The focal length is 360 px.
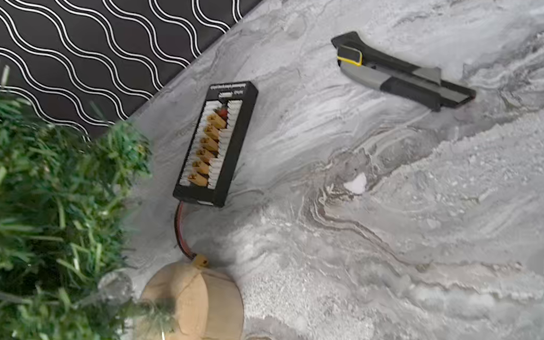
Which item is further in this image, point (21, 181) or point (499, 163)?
point (499, 163)

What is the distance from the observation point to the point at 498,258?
0.784 ft

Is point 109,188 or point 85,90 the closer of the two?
point 109,188

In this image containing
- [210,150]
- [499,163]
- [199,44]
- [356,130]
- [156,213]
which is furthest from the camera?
[199,44]

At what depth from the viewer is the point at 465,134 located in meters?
0.289

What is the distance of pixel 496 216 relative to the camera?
251 mm

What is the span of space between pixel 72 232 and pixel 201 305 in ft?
0.489

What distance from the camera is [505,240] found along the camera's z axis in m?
0.241

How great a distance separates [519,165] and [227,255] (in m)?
0.276

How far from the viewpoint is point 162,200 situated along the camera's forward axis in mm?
469

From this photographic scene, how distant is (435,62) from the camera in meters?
0.334

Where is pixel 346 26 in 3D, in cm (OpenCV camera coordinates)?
(8.5, -14.9, 41.7)

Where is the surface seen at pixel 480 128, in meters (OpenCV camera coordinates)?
(0.171, -0.030, 0.285)

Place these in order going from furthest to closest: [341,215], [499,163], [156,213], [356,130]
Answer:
[156,213], [356,130], [341,215], [499,163]

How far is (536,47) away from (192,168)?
0.353m

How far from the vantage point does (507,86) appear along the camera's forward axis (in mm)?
287

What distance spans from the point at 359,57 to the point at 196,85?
0.260m

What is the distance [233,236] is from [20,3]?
396 mm

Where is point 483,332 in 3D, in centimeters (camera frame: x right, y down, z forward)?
(14.6, 10.4, 22.4)

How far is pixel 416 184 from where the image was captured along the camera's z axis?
0.295 metres

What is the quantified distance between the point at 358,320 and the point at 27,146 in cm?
24.2

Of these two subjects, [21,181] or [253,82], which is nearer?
[21,181]

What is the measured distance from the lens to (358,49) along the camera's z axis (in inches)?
14.47
